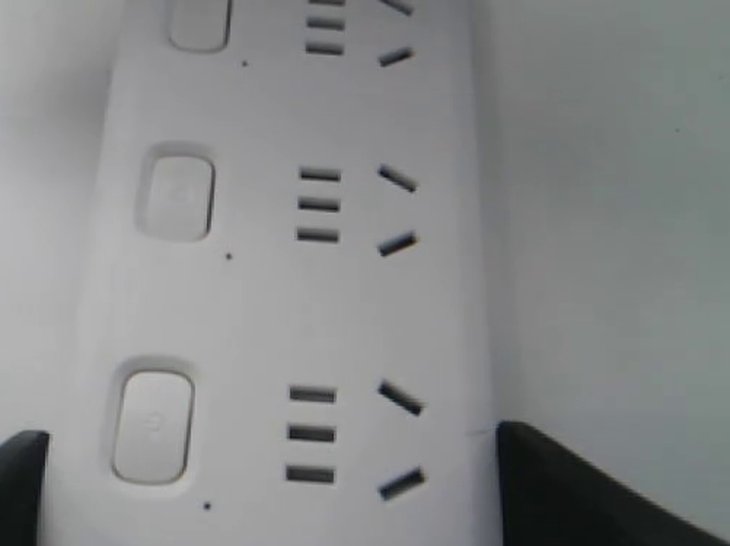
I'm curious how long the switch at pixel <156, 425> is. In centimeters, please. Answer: 1.7 centimeters
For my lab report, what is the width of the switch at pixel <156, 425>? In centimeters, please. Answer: 1.1 centimeters
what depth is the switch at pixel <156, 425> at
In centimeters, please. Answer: 10.7 centimeters
